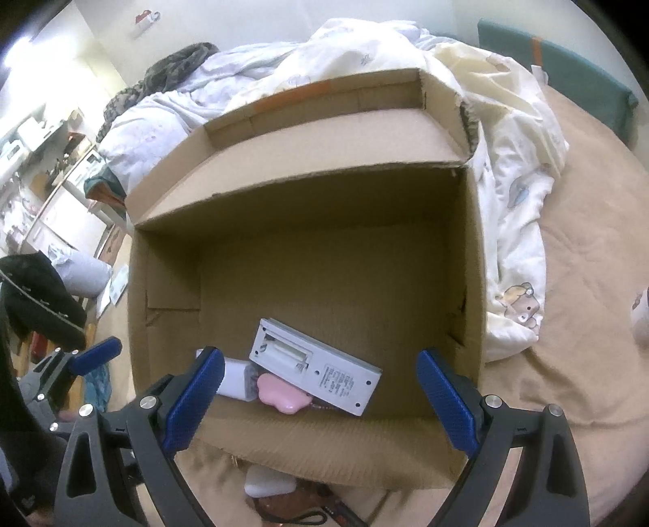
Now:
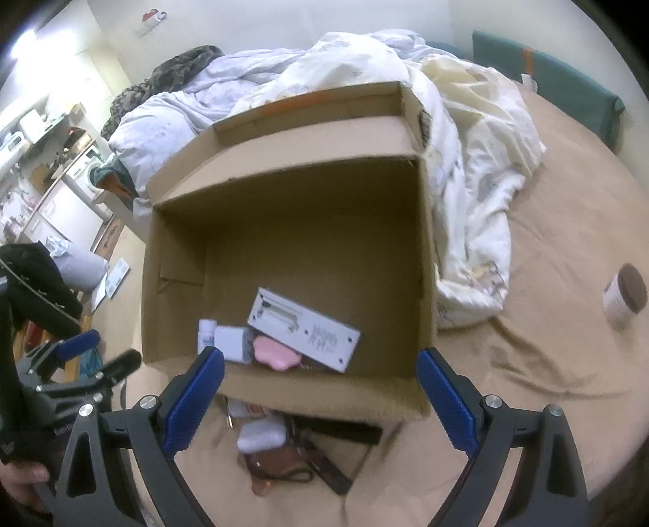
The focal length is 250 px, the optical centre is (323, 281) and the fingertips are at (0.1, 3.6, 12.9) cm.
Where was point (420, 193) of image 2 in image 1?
[467, 209]
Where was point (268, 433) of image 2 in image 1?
[277, 480]
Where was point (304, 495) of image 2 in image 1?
out of view
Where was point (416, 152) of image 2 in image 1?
[460, 158]
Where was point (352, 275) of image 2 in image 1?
[371, 305]
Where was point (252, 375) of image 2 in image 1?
[255, 421]
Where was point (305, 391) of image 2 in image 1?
[317, 446]
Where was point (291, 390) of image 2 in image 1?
[301, 444]
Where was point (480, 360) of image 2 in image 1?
[512, 396]
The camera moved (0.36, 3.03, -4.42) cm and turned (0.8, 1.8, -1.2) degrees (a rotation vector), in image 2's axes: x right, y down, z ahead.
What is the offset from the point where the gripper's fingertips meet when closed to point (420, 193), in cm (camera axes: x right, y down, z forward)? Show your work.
In image 1: (467, 209)
Lens distortion: too large to triangulate
Estimated depth ≈ 16.5 cm
Right of the camera ≈ 7.1 cm
Down from the camera ≈ -6.4 cm
Offset = (right, down, depth) - fingertips = (7.1, -6.4, 16.5) - (0.1, 3.6, 12.9) = (7.0, -10.0, 3.6) cm
Would closing now pinch that exact spot? no
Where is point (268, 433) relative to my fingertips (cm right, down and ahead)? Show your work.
In image 1: (277, 480)
Lens distortion: too large to triangulate
Estimated depth ≈ 20.9 cm
Right of the camera ≈ -5.4 cm
Down from the camera ≈ 15.1 cm
Offset = (right, down, depth) - fingertips = (-5.4, 15.1, 20.9) - (0.1, 3.6, 12.9) = (-5.5, 11.5, 8.0) cm
Would closing now pinch that exact spot? no
